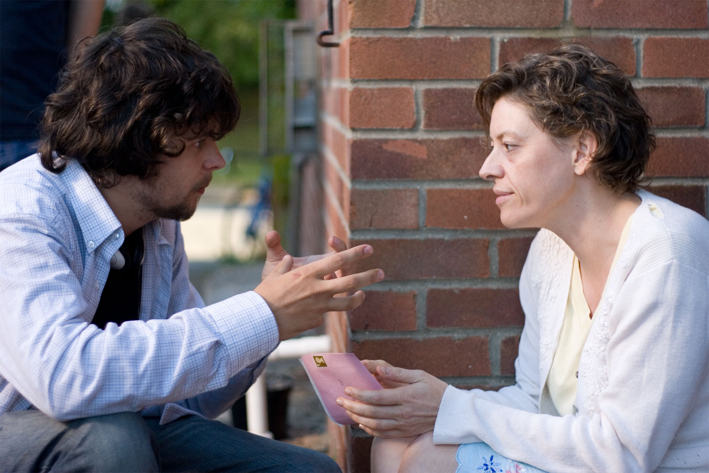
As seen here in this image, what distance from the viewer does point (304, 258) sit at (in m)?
1.79

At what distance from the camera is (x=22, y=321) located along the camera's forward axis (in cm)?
133

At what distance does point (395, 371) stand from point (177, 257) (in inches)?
32.6

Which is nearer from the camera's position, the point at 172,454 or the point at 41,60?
the point at 172,454

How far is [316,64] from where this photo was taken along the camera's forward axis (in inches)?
170

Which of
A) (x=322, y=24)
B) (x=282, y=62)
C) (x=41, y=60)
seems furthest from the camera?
(x=282, y=62)

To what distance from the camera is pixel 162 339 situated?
4.58 ft

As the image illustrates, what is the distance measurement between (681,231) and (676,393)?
35cm

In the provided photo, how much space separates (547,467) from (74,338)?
3.42 ft

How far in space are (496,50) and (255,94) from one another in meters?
19.2

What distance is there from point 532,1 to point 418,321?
3.10 feet

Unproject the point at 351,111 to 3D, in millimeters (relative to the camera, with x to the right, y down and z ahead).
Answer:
(-8, -346, 1855)

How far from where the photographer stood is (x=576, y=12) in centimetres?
187

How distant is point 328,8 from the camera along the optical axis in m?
2.23

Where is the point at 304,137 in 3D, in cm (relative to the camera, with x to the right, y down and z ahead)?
(-32, -65, 439)

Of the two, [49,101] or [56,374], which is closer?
[56,374]

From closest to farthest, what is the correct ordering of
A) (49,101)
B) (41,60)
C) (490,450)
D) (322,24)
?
(490,450) < (49,101) < (41,60) < (322,24)

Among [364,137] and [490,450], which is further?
[364,137]

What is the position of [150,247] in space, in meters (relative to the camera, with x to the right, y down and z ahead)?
(-0.58, 0.03, 1.92)

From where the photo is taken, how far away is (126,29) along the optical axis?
1.84 metres

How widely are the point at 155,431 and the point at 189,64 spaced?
1015mm

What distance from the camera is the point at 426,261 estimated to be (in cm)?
192

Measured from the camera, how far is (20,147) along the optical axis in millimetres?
2260
